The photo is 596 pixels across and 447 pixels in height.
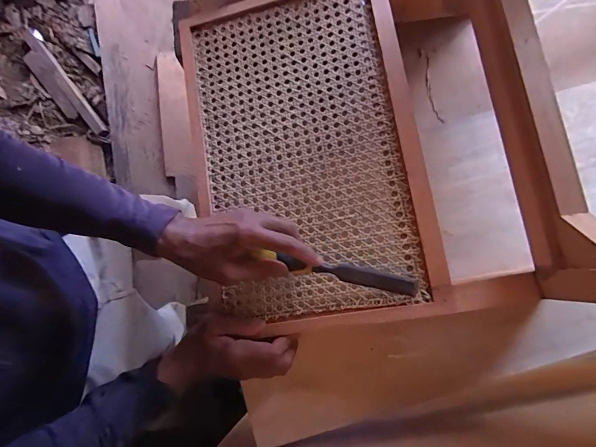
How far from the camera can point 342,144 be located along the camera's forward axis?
462mm

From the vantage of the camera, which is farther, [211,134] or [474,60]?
[474,60]

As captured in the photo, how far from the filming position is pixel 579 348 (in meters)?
0.492

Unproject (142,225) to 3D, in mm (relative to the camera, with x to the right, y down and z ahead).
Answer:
(-168, 3, 374)

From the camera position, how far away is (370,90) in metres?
0.462

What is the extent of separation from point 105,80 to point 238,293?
48.62 inches

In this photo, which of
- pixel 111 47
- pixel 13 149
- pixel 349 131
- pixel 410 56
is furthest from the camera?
pixel 111 47

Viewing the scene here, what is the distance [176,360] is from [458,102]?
0.559 m

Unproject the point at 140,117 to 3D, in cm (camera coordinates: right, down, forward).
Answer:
(-61.1, -40.9, 134.1)

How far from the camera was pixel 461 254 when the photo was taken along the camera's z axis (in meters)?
0.510

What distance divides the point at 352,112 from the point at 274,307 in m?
0.278

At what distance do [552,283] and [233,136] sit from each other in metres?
0.436

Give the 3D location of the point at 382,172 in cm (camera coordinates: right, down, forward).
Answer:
(11.0, -6.5, 44.7)

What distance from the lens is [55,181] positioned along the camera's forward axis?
0.363m

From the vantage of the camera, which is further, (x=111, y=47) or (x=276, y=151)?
(x=111, y=47)

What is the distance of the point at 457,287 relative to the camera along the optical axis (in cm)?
40.3

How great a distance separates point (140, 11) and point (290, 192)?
1.275 m

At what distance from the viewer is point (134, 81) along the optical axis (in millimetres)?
1317

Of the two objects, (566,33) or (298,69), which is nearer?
(298,69)

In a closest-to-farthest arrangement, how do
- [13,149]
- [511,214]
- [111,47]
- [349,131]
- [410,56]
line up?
[13,149]
[349,131]
[511,214]
[410,56]
[111,47]

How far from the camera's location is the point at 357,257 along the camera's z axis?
439mm

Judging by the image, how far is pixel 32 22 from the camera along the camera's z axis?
1.330 m

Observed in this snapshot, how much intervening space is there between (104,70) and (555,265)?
149.0cm
